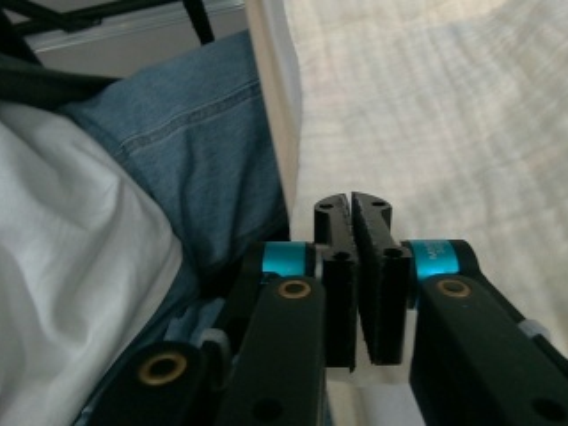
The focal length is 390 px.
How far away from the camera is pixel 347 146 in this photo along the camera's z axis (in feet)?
0.58

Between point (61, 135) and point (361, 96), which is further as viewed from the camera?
point (61, 135)

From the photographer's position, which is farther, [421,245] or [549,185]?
[549,185]

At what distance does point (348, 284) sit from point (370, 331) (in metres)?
0.01

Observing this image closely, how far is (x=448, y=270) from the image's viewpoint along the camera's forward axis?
3.11 inches

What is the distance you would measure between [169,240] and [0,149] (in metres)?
0.11

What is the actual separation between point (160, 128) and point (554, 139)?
0.871 feet

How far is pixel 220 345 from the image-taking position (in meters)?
0.07

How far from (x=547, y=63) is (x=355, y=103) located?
0.09 m

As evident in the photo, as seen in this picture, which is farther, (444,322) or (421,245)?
(421,245)

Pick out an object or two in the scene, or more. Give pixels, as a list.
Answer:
- cloth (510, 134)

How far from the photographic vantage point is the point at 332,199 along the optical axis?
0.416 feet

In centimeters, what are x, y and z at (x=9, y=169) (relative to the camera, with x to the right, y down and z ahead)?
(-15.5, -2.5, 22.7)

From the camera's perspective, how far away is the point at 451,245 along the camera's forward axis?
0.273 ft

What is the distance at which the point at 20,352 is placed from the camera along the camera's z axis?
20.8 cm

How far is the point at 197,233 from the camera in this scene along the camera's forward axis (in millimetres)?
325

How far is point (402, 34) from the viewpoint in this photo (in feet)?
0.67

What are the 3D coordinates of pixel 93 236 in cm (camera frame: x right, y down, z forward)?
(-11.4, 1.4, 23.8)
